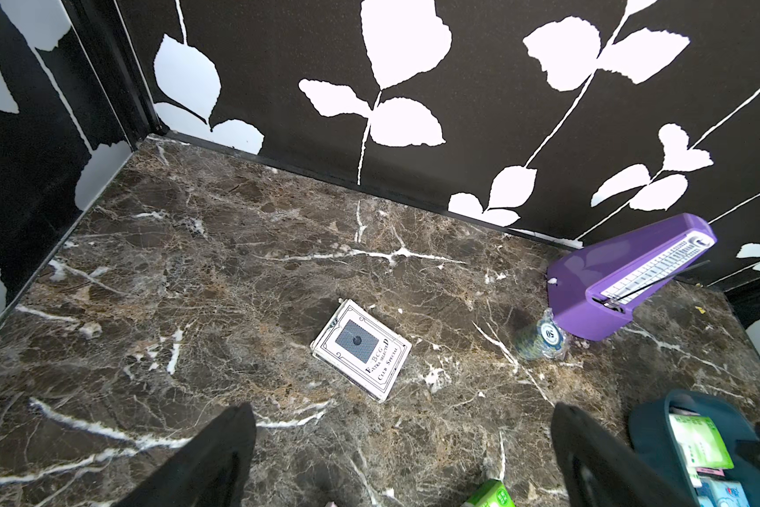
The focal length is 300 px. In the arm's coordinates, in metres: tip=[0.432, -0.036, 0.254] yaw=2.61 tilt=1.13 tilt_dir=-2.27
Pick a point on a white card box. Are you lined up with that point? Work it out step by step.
White card box: at (355, 342)
Where the gripper would land if lowered vertically: (323, 461)
Error right in the image: about 0.015 m
Error up in the image: about 0.101 m
Image right, in the arm's axes = (cos(yaw), sin(yaw)) = (cos(2.61), sin(2.61)) = (-0.862, 0.507)
Image up, in the arm's axes = (-sin(yaw), cos(yaw)) = (-0.507, -0.862)
Move = error right * image right + error up * image up = 0.015 * (-0.862, 0.507) + 0.101 * (-0.507, -0.862) = (-0.064, -0.079) m
Goal = tip + move = (0.432, -0.036) + (-0.064, -0.079) = (0.368, -0.115) m
Distance to move = sqrt((-0.064)^2 + (-0.079)^2) = 0.102 m
Lined up (within 0.02 m)? 0.102 >= 0.02, so no
